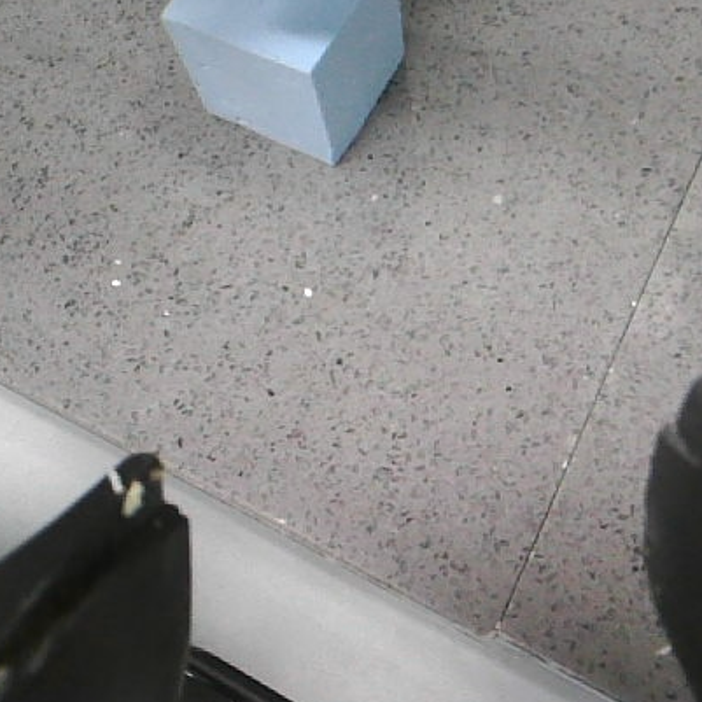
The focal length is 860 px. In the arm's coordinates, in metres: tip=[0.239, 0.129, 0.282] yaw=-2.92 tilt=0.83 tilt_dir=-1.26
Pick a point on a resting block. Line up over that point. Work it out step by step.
Resting block: pixel (296, 41)
Spot straight below the gripper: (469, 626)
Gap right in the image ≈ -0.045 m
Gap up in the image ≈ 0.178 m
Image right, in the arm's axes = (cos(yaw), sin(yaw)) = (cos(-2.92), sin(-2.92)) = (-0.976, -0.220)
Image up, in the arm's axes = (-sin(yaw), cos(yaw)) = (0.220, -0.976)
Move = gap right * image right + gap up * image up = -0.045 * (-0.976, -0.220) + 0.178 * (0.220, -0.976) = (0.083, -0.164) m
Goal = tip + move = (0.239, 0.129) + (0.083, -0.164) = (0.322, -0.035) m
Length of the move = sqrt(0.083^2 + (-0.164)^2) = 0.184 m
Lined up before the move (within 0.02 m)? 0.184 >= 0.02, so no
